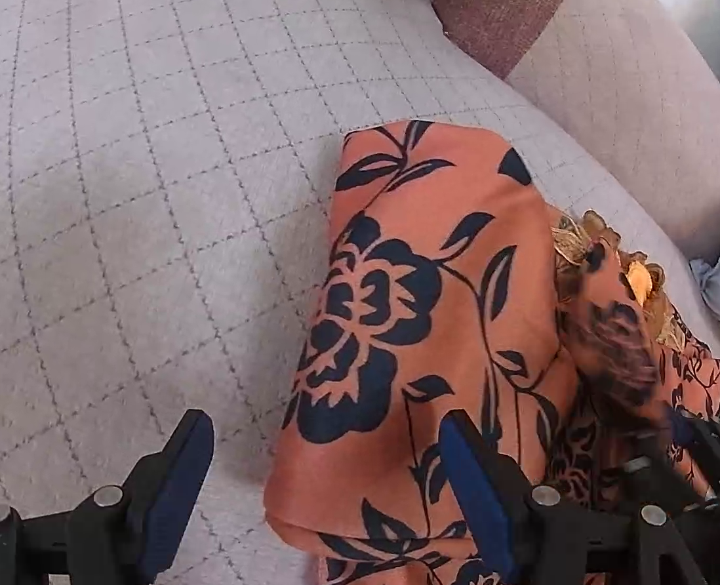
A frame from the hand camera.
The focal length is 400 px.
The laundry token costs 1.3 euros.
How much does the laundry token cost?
1.3 euros

Order the pinkish quilted bed cover at (62,188) and pixel (622,160) by distance to the camera: which is closest?
pinkish quilted bed cover at (62,188)

Can you tell how far the point at (619,110) is from the camera? Measure in centimetres.
36.5

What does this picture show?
A robot gripper is over a pale quilted surface where orange fabric with a dark floral pattern lies folded and bunched.

Estimate the distance from the camera to pixel (141,159). Measure in centimetres.
15.1

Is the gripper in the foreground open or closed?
Open

